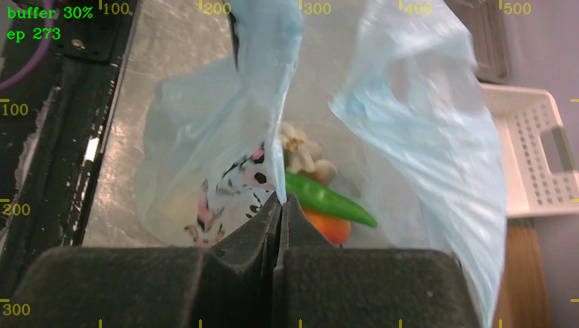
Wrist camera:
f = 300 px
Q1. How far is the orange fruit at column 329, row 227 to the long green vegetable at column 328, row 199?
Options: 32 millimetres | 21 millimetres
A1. 32 millimetres

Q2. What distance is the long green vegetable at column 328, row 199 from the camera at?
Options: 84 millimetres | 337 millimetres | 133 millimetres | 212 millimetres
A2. 337 millimetres

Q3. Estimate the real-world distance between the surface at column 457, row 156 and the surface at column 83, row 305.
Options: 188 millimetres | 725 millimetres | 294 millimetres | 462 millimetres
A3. 188 millimetres

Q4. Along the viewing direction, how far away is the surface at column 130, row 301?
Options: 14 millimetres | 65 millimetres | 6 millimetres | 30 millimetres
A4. 30 millimetres

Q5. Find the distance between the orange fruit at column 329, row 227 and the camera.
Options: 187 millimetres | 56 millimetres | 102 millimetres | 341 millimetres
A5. 341 millimetres

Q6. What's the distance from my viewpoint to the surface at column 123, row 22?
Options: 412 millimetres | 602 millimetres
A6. 412 millimetres

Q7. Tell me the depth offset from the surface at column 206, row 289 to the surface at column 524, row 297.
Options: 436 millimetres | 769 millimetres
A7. 436 millimetres

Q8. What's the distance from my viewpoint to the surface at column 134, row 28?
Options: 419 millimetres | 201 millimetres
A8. 419 millimetres

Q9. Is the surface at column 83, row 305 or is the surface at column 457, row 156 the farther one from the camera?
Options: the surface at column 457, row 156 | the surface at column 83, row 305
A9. the surface at column 457, row 156

